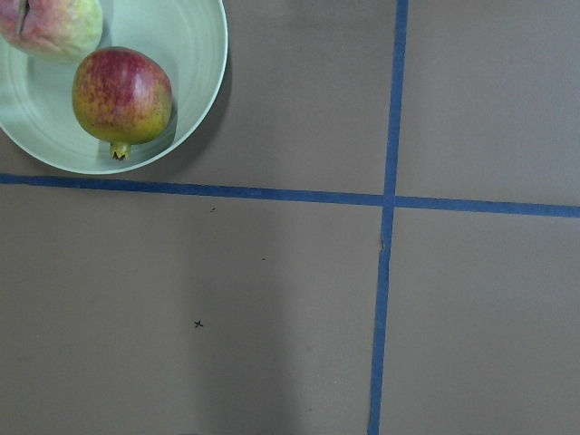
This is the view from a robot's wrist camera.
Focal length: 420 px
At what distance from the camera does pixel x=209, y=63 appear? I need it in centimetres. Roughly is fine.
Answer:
37cm
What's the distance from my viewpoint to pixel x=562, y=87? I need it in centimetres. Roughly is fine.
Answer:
36cm
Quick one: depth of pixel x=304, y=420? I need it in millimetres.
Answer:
381mm
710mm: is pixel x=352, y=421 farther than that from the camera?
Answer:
no
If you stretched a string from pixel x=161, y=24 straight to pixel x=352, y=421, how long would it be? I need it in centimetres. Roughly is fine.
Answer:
40cm
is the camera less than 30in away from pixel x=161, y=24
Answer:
yes
